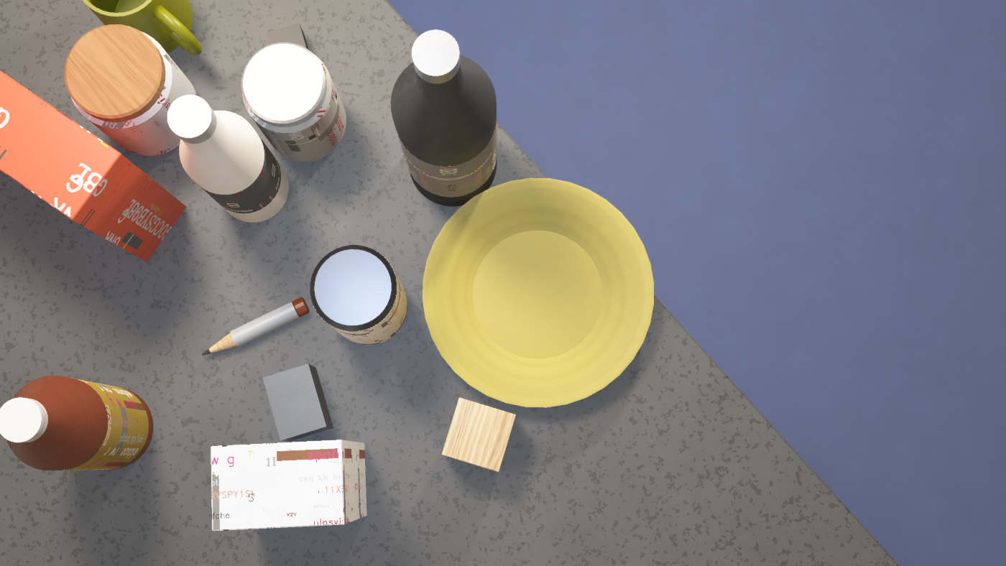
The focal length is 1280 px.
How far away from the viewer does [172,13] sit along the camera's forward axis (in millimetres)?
1067

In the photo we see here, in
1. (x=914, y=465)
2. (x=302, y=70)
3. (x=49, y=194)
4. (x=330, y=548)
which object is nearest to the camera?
(x=49, y=194)

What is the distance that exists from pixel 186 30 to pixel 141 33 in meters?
0.05

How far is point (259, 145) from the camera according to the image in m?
0.97

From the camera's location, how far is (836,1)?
1916mm

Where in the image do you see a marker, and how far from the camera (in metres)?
[261, 325], 1.070 metres

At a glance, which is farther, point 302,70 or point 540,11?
point 540,11

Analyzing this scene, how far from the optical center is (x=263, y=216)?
1083 millimetres

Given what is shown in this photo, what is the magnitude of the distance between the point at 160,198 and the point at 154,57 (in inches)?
4.42

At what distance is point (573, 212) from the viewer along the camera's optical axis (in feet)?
3.56

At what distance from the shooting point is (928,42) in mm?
1908

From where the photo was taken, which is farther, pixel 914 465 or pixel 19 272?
pixel 914 465

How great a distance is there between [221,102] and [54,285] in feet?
0.69

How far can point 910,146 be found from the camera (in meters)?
1.89

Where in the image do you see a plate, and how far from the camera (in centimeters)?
(538, 292), 108.5 centimeters

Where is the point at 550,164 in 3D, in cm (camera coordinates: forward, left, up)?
(188.1, -6.9, 17.3)

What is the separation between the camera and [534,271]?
1088 millimetres

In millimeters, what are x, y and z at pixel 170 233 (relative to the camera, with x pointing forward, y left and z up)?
(1095, 284, 43)

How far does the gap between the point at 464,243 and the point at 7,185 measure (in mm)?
396
